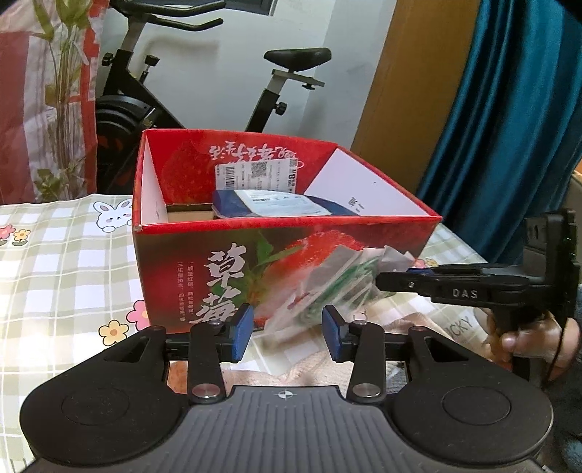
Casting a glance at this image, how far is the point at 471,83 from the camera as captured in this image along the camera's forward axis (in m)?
0.643

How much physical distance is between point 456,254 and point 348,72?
0.785 meters

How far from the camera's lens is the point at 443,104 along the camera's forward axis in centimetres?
71.5

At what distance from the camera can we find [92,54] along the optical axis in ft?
1.652

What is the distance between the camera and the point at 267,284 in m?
0.217

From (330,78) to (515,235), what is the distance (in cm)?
94.3

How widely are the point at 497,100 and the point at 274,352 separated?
100.6cm

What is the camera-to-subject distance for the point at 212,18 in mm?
849

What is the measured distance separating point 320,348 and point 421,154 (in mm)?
838

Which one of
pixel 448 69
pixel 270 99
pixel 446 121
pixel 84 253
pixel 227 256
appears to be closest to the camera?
pixel 227 256

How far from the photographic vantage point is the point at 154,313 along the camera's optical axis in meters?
0.186

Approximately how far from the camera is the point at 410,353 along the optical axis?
2.98 inches

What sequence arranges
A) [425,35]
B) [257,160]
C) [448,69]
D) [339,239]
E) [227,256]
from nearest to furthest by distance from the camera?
[227,256]
[339,239]
[257,160]
[425,35]
[448,69]

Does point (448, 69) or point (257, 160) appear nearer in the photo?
point (257, 160)

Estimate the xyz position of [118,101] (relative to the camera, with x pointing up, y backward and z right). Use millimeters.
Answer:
(518, -739, -603)

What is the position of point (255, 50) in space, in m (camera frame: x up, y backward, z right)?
(0.890, -1.002, -0.138)

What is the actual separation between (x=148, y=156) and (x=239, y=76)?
40.72 inches

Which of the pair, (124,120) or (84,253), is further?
(124,120)

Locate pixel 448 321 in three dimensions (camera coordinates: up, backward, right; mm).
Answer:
(-108, -327, 231)

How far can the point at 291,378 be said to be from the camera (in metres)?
0.200

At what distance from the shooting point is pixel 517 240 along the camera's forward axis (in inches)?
24.08

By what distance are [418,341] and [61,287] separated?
32.6cm

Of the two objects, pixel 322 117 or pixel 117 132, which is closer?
pixel 117 132
